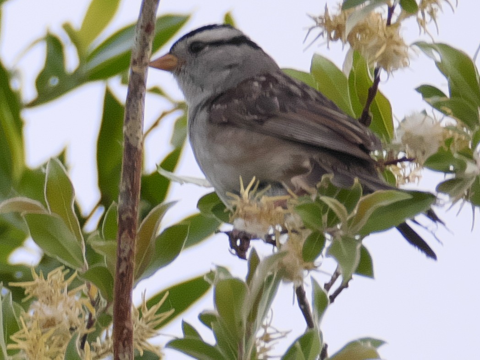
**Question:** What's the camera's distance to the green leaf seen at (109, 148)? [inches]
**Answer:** 20.3 inches

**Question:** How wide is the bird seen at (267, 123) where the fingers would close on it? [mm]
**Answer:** 63 millimetres

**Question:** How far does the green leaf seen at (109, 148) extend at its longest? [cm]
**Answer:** 4.9 centimetres

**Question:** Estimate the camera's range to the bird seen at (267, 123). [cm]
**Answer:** 56.5 centimetres

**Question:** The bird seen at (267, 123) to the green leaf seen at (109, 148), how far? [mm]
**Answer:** 82 millimetres

